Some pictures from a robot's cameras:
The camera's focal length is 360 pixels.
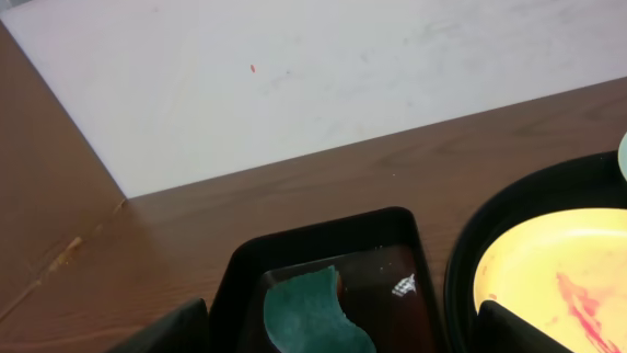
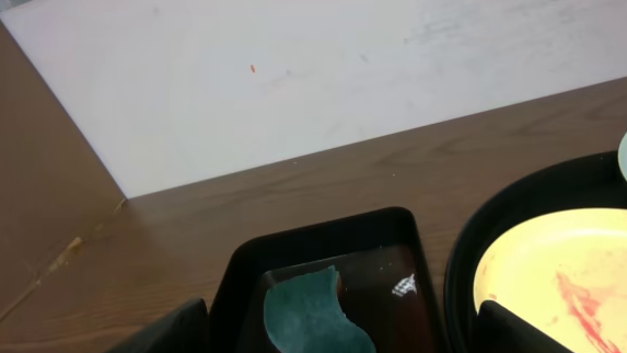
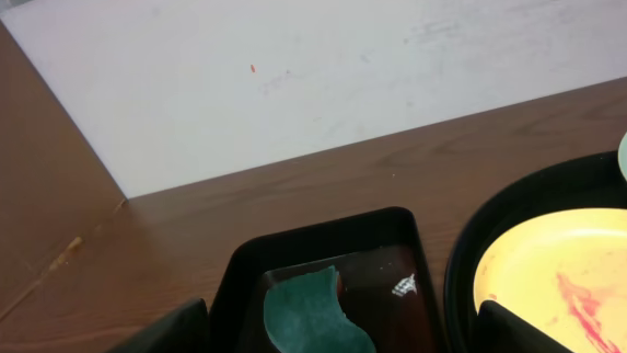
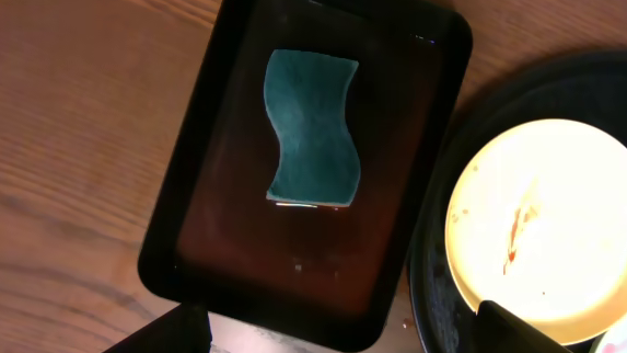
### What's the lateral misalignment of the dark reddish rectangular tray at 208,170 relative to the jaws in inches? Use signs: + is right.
-4.3

